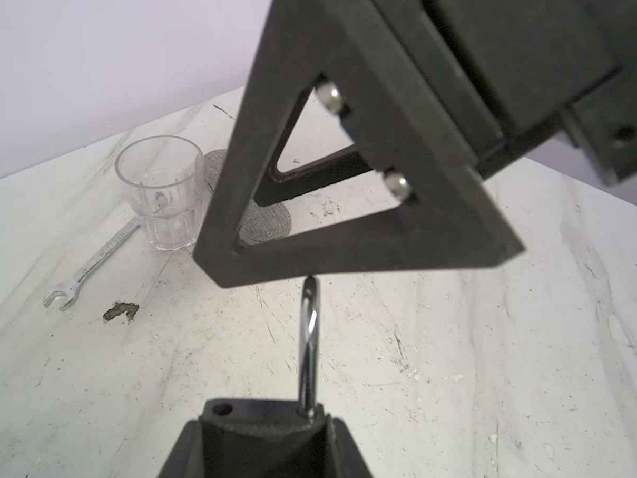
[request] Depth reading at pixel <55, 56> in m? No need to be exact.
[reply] 0.40
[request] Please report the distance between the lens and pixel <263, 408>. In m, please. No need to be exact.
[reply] 0.09
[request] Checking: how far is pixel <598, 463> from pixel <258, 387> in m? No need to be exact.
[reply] 0.26
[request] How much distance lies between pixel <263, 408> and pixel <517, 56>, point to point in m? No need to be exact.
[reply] 0.09
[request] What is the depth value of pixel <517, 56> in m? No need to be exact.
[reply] 0.06
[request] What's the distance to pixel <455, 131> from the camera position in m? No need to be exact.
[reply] 0.07
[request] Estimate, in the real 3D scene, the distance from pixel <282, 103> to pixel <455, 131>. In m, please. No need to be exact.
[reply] 0.03
